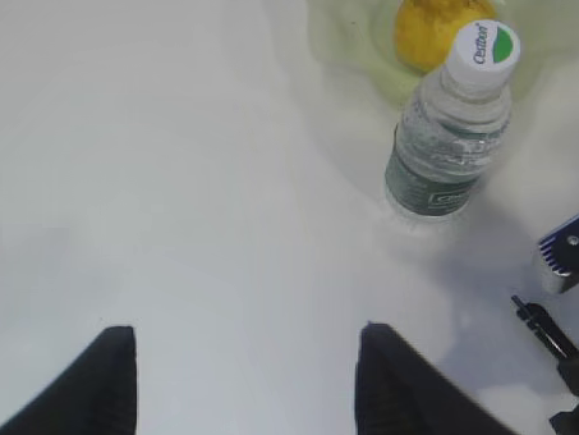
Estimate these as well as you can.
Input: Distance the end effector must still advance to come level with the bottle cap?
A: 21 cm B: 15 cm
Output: A
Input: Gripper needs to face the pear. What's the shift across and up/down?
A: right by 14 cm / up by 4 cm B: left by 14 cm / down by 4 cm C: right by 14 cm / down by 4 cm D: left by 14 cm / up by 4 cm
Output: A
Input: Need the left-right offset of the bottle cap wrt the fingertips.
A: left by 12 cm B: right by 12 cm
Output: B
